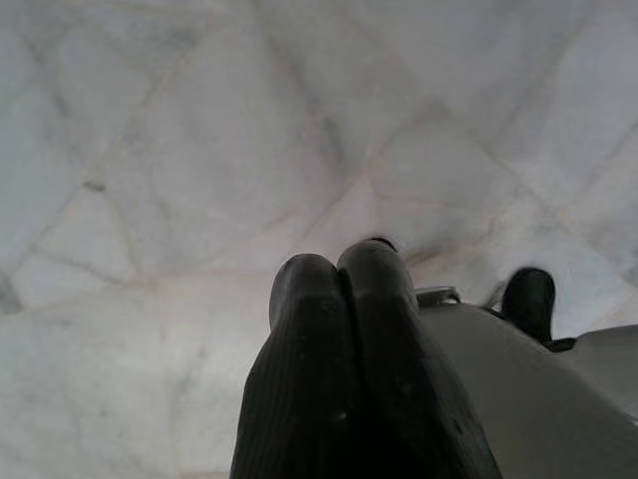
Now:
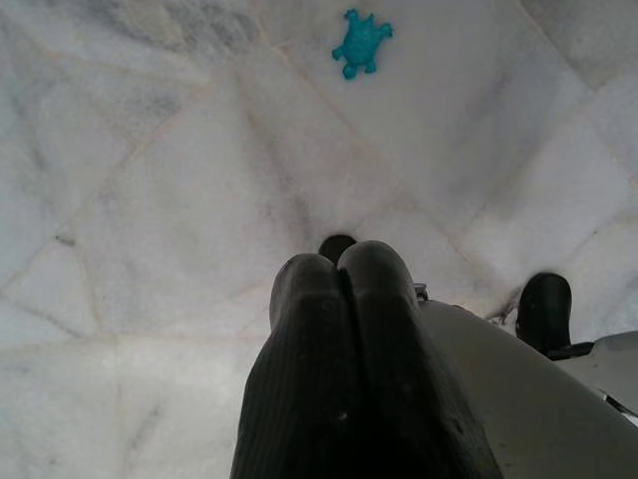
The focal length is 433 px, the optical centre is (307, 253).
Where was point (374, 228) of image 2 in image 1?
[406, 144]
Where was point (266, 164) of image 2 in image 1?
[291, 87]
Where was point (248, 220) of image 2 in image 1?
[278, 147]
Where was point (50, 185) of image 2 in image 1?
[76, 131]
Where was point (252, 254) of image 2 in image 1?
[285, 181]
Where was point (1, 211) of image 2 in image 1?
[29, 162]
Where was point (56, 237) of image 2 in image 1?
[85, 184]
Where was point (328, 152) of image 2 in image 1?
[353, 68]
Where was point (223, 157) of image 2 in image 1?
[247, 84]
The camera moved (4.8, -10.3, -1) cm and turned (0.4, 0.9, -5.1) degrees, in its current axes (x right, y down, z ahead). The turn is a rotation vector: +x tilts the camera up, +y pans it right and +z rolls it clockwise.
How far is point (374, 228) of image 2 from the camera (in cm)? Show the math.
In image 1: (406, 144)
Lens distortion: small
Corrected for the turn = (406, 144) rotated by (-0.4, -0.9, 5.1) degrees = (408, 156)
Disparity in y = 156 - 228 = -72 px
Pixels from centre = 156 - 253 = -97 px
Depth = (focal length · move down - pixels from centre · move ahead) / disparity = (433 · (-10.3) - (-97) · (-1)) / (-72) = (-4459.9 - 97) / (-72) = -4556.9 / (-72) = 63.3 cm
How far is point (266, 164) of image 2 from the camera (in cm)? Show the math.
In image 1: (291, 87)
Lens distortion: small
Corrected for the turn = (291, 87) rotated by (-0.4, -0.9, 5.1) degrees = (299, 89)
Disparity in y = 89 - 164 = -75 px
Pixels from centre = 89 - 253 = -164 px
Depth = (focal length · move down - pixels from centre · move ahead) / disparity = (433 · (-10.3) - (-164) · (-1)) / (-75) = (-4459.9 - 164) / (-75) = -4623.9 / (-75) = 61.7 cm
